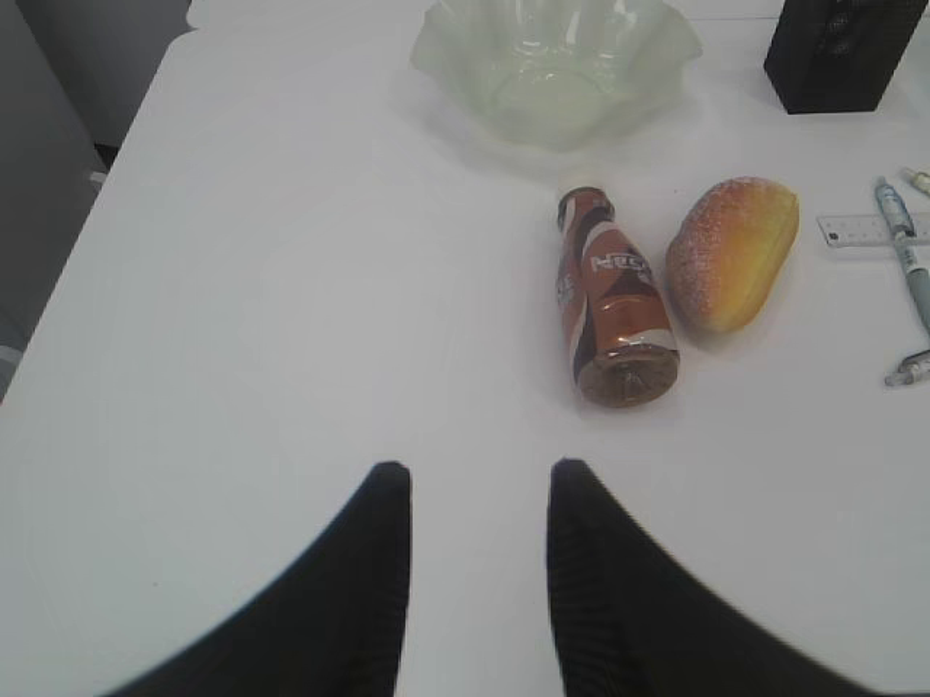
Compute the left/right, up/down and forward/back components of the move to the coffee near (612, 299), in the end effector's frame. 75 millimeters right, 51 millimeters down, 267 millimeters forward
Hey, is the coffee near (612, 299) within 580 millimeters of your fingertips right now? Yes
